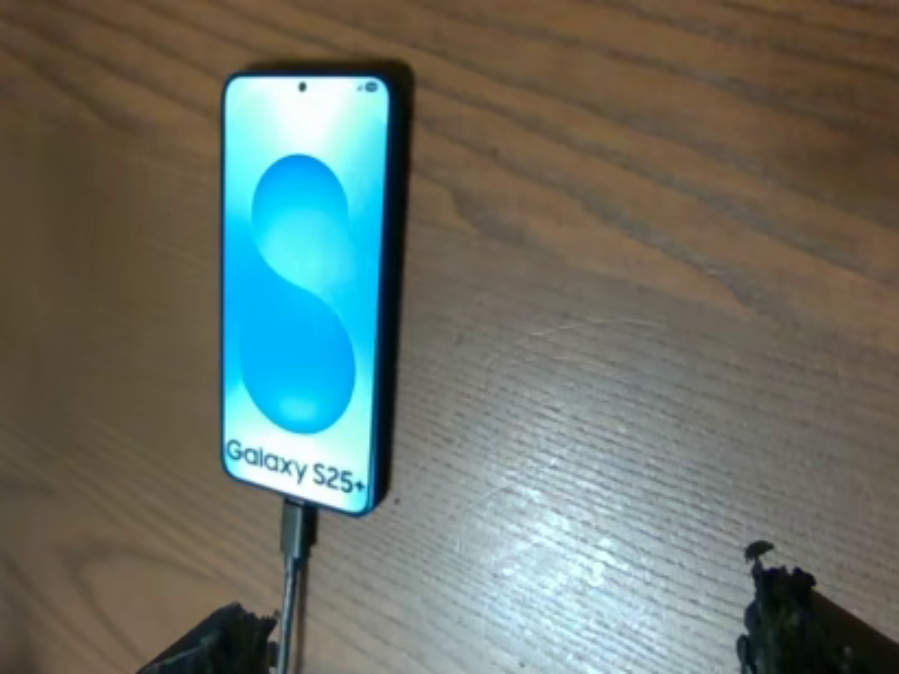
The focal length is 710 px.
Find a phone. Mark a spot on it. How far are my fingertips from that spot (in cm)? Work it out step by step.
Where the fingertips would meet: at (479, 652), depth ≈ 9.5 cm
Phone: at (316, 119), depth ≈ 24.1 cm
Forward = object depth - fingertip depth = 24.1 - 9.5 = 14.6 cm
Right of the fingertips ≈ -5.6 cm
Down from the fingertips ≈ -12.7 cm
Straight-line distance = sqrt(forward^2 + right^2 + down^2) = sqrt(14.6^2 + (-5.6)^2 + (-12.7)^2) = 20.1 cm
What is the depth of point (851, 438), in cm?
20.2
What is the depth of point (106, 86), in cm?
28.8
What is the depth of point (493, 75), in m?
0.224
